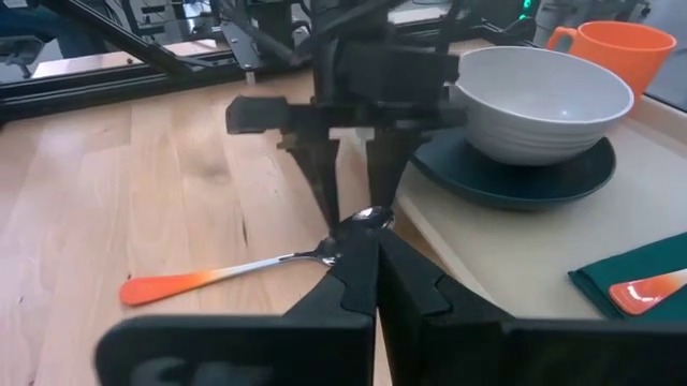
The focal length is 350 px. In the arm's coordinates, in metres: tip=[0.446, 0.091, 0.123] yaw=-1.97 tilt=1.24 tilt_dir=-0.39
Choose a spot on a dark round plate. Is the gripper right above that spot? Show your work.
Dark round plate: pixel (515, 176)
Going straight down, the gripper lands: below the image
Offset right in the image: about 0.144 m
Offset up in the image: about 0.179 m
Image right, in the arm's axes = (cos(yaw), sin(yaw)) = (cos(-1.97), sin(-1.97)) = (-0.389, -0.921)
Image up, in the arm's axes = (-sin(yaw), cos(yaw)) = (0.921, -0.389)
Move = offset right * image right + offset up * image up = 0.144 * (-0.389, -0.921) + 0.179 * (0.921, -0.389) = (0.109, -0.202) m
Target = tip + move = (0.446, 0.091) + (0.109, -0.202) = (0.555, -0.111) m
Length of the move = sqrt(0.109^2 + (-0.202)^2) = 0.230 m
Lined up (within 0.02 m)? 0.230 >= 0.02, so no
